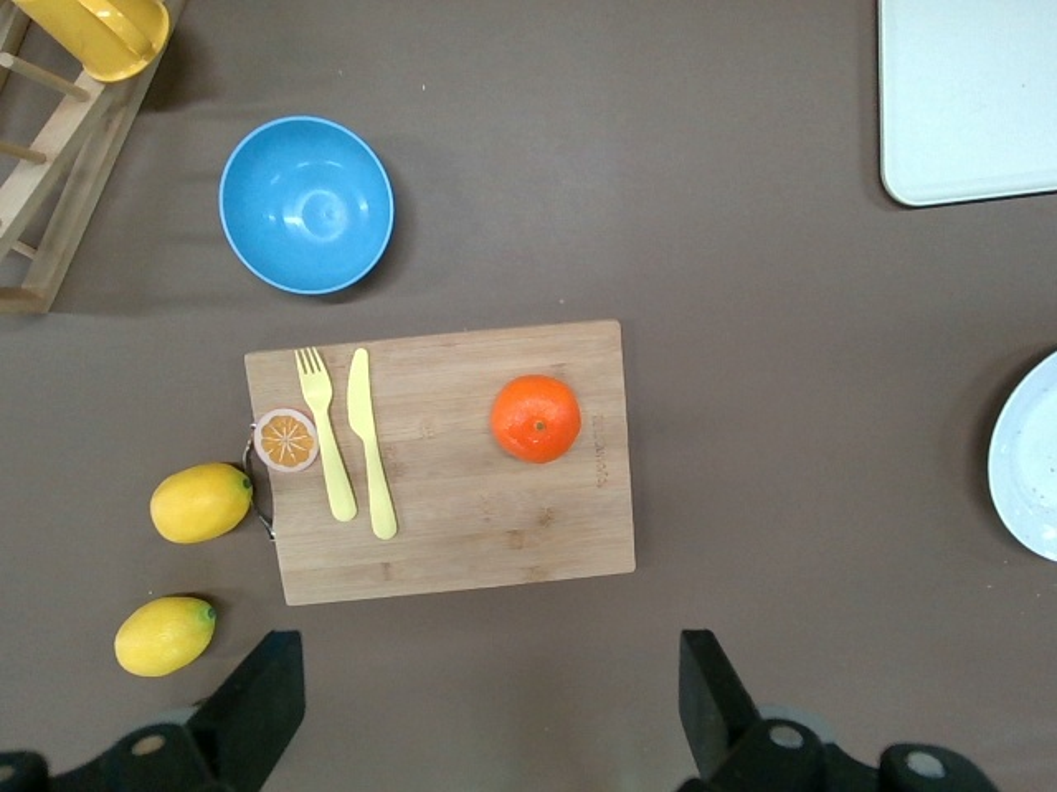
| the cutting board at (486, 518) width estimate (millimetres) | 323 |
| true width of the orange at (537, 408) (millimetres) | 73 |
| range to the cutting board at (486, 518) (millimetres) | 590 |
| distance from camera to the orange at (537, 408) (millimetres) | 519 |
